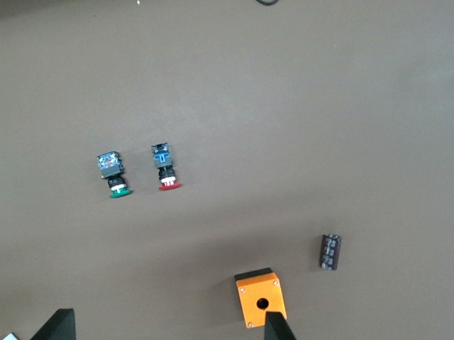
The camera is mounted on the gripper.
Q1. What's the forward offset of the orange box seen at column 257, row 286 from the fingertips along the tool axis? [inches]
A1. 15.0in

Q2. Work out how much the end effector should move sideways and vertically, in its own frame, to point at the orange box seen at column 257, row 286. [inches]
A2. 4.9in right, 5.2in down

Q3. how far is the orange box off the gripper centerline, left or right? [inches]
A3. 4.9in right

